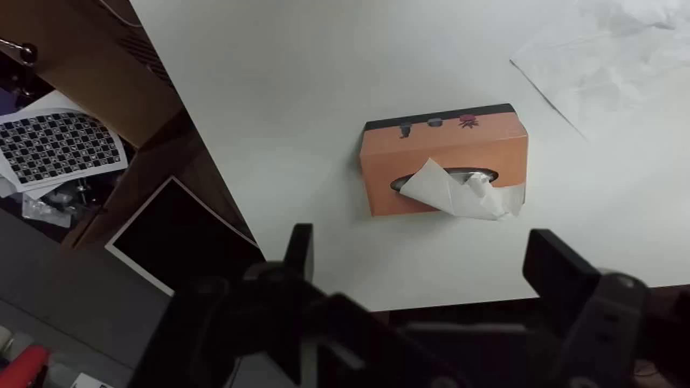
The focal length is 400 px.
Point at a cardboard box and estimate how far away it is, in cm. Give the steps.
Pixel: (473, 139)
Endpoints: (362, 171), (527, 149)
Size in pixels = sqrt((527 - 362)^2 + (171 - 149)^2) = 166 px
Physical size: about 23.2 cm
Distance from the camera = focal length * physical size / size in pixels = 400 * 23.2 / 166 = 55.9 cm
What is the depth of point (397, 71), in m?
0.63
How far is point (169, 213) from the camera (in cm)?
151.9
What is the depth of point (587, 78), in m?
0.60
